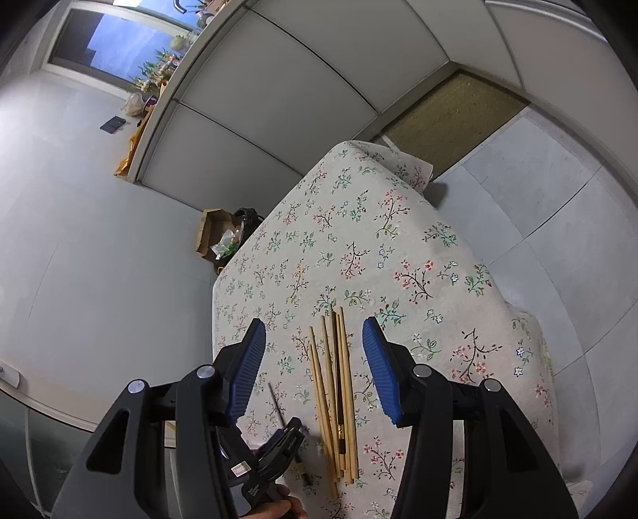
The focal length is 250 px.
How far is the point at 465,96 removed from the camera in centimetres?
60.6

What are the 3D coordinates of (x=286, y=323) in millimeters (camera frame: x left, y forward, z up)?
(50, 420, -103)

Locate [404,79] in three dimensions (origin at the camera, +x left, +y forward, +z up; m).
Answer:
(-0.333, 0.673, 0.685)

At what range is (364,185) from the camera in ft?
1.246

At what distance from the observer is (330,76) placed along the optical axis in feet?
2.148

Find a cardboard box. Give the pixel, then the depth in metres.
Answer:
(213, 234), 0.907 metres

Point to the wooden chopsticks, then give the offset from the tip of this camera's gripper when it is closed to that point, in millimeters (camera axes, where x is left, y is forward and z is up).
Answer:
(332,395), offset (-23, 164, -137)

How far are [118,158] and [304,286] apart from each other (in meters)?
1.079

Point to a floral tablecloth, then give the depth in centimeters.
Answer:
[359, 248], 35.3 centimeters

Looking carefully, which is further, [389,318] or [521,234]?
[521,234]

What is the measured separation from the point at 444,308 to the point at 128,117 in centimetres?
163.2

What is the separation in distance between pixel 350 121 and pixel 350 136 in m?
0.068

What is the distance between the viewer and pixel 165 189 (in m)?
0.882

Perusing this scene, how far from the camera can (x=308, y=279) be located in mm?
414

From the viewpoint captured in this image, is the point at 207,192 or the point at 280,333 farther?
the point at 207,192

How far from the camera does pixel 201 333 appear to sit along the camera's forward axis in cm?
73.1

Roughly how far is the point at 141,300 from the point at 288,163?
2.405 ft

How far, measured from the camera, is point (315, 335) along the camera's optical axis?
0.361 metres

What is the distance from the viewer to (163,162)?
2.566 feet

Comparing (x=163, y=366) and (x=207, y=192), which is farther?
(x=207, y=192)
